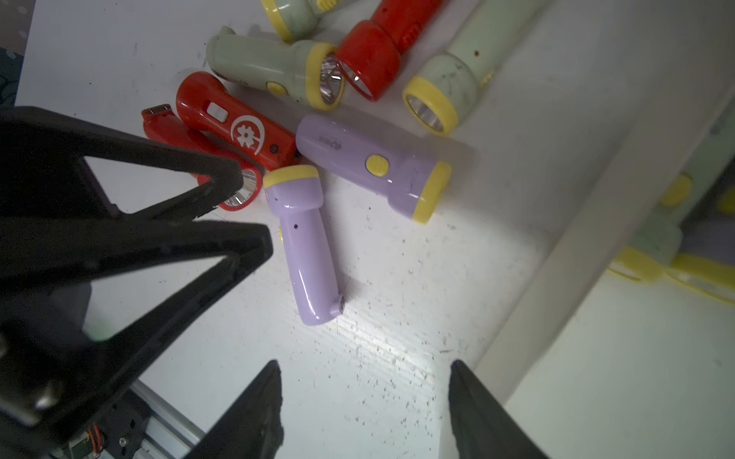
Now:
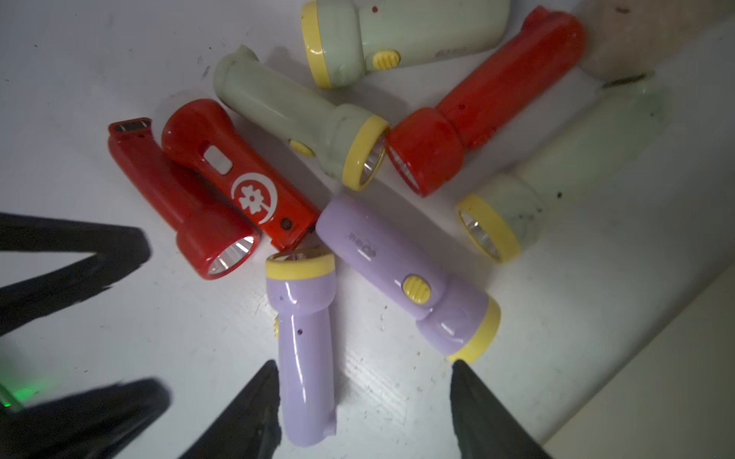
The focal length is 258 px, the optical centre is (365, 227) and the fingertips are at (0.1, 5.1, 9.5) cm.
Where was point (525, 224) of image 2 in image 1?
[449, 81]
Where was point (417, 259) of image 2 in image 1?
[376, 144]
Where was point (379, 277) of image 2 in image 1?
[348, 169]
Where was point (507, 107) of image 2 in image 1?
[423, 1]
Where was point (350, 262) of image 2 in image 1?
[327, 167]
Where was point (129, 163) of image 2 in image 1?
[158, 136]
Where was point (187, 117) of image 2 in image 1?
[189, 86]
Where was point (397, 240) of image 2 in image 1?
[358, 134]
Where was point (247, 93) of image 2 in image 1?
[230, 59]
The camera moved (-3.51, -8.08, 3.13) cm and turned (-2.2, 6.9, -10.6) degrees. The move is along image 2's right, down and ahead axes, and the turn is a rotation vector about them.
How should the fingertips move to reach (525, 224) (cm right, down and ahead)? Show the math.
In image 1: (449, 81)
Lens distortion: small, but non-square pixels can throw off triangulation
Estimated depth ~ 13.5 cm
Right of the camera = (x - centre x) * depth / focal length = (525 - 365) * 13.5 / 258 = 8.4 cm
Down from the camera = (y - centre y) * depth / focal length = (224 - 227) * 13.5 / 258 = -0.2 cm
Offset = (right, down, depth) - fingertips = (8.4, -0.2, 13.5) - (0.1, 5.1, 9.5) = (8.3, -5.3, 4.0) cm
Would the fingertips close on that exact spot? no
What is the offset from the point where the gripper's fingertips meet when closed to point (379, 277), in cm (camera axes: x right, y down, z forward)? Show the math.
In image 1: (348, 169)
Lens distortion: small
Without the rotation = (348, 169) rotated by (2.2, -6.9, 10.6) degrees = (328, 153)
Shift in y = 153 - 277 = -124 px
Pixels from centre = 153 - 227 = -74 px
Depth = (focal length * move down - pixels from centre * move ahead) / shift = (258 * (-8.08) - (-74) * 3.13) / (-124) = (-2084.64 - (-231.62)) / (-124) = -1853.02 / (-124) = 14.9 cm
Right of the camera ~ 0.8 cm
Down from the camera ~ 2.7 cm
Offset = (right, down, depth) - fingertips = (0.8, 2.7, 14.9) - (0.1, 5.1, 9.5) = (0.7, -2.4, 5.4) cm
Would the fingertips close on that exact spot? no
